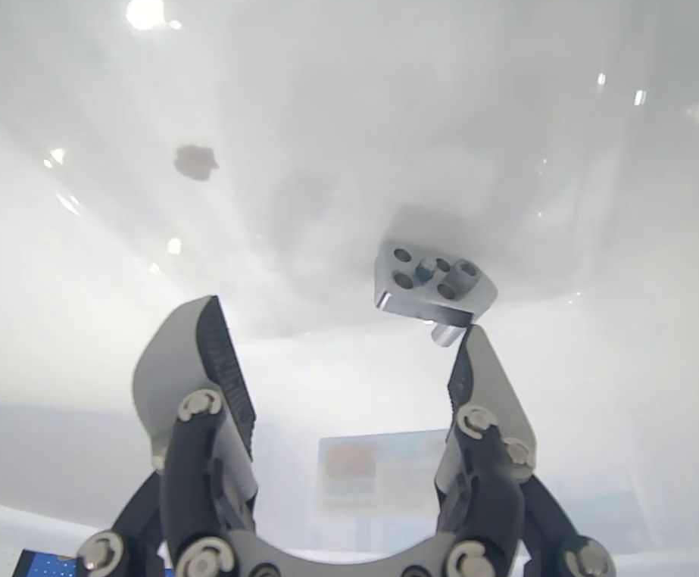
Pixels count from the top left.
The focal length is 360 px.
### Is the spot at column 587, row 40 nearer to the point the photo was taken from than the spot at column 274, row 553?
nope

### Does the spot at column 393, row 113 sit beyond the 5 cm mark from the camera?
yep

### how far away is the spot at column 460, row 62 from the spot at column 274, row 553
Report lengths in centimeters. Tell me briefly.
The distance is about 11.3 cm.

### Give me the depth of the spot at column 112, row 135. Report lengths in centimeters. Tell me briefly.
It's roughly 10.4 cm from the lens.

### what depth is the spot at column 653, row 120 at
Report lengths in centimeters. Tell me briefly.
It's roughly 9.9 cm from the lens.

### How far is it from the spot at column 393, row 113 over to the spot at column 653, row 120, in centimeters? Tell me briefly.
Roughly 6.8 cm in a straight line.

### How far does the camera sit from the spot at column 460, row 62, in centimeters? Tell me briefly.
9.2 cm.

